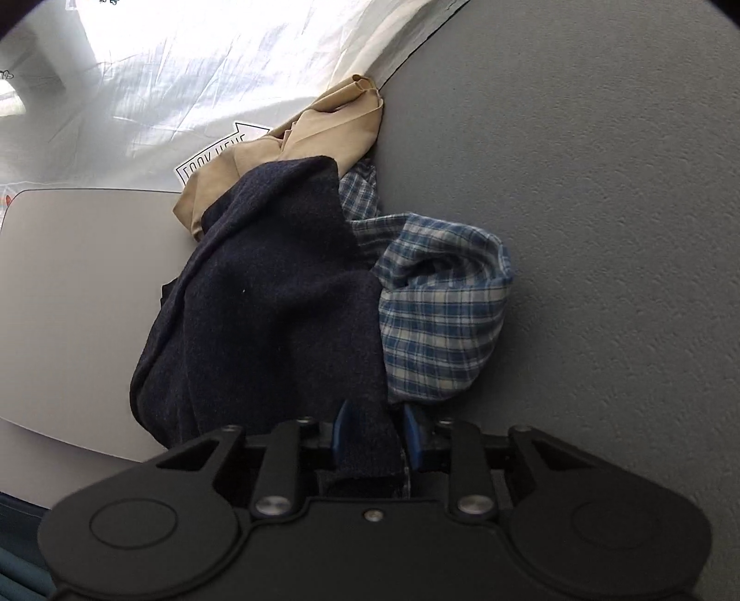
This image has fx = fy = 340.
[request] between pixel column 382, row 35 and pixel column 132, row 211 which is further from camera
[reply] Pixel column 132, row 211
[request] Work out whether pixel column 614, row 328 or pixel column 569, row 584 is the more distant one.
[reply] Pixel column 614, row 328
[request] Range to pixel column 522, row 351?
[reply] Around 153 millimetres
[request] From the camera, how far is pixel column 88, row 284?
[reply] Around 366 millimetres
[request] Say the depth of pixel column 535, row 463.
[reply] Around 68 millimetres
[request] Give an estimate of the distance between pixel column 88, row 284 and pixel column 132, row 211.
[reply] Around 125 millimetres
